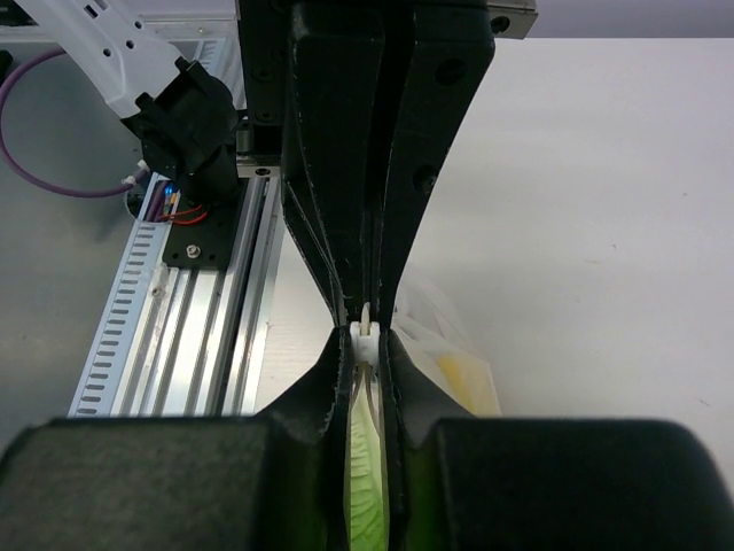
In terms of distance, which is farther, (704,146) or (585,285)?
(704,146)

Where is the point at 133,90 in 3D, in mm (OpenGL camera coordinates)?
(-188, 150, -351)

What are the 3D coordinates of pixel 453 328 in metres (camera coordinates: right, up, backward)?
(0.075, -0.045, -0.414)

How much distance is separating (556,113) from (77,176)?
0.576 metres

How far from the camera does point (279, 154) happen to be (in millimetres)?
182

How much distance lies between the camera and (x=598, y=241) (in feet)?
1.488

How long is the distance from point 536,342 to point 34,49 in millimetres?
771

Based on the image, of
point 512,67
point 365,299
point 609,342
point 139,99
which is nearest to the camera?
point 365,299

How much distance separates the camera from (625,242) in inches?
17.76

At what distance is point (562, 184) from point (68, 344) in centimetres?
53.6

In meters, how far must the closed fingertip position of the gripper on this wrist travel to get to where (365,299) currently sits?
0.014

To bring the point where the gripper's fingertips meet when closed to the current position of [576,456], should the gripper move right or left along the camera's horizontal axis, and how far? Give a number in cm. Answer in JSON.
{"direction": "right", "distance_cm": 1.7}

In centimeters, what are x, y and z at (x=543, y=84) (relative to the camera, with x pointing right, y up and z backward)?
(21.2, 24.3, -55.2)

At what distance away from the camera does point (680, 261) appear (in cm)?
43.9

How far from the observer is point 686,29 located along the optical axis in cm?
60.8

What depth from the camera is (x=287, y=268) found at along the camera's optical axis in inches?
18.14

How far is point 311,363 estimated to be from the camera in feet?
1.368

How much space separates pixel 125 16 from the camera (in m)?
0.341

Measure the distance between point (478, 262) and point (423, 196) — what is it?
1.066 feet

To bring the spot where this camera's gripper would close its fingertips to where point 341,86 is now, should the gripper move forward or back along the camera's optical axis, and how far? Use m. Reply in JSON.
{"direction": "back", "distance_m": 0.041}

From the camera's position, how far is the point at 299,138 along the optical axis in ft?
0.393

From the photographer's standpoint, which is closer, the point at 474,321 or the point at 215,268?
the point at 474,321

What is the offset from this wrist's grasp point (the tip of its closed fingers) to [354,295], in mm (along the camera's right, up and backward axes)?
(-4, 14, -2)

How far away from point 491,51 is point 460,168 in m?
0.407

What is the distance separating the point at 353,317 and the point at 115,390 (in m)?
0.359

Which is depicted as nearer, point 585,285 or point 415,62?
point 415,62

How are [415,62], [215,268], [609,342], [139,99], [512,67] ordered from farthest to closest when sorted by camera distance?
[512,67], [215,268], [609,342], [139,99], [415,62]
